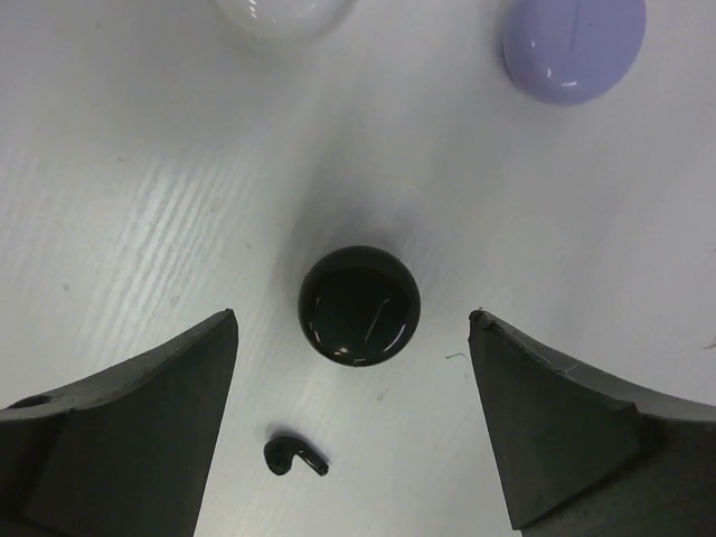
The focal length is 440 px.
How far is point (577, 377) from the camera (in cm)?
8.9
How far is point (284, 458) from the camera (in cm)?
19.4
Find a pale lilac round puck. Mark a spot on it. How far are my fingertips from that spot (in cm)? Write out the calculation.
Where the fingertips would meet: at (352, 319), depth ≈ 14.9 cm
Pale lilac round puck: at (567, 49), depth ≈ 15.1 cm
Ahead = object depth - fingertip depth = 15.1 - 14.9 = 0.2 cm
Right of the fingertips ≈ 7.5 cm
Down from the fingertips ≈ -9.4 cm
Straight-line distance = sqrt(ahead^2 + right^2 + down^2) = sqrt(0.2^2 + 7.5^2 + (-9.4)^2) = 12.0 cm
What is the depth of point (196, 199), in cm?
17.2
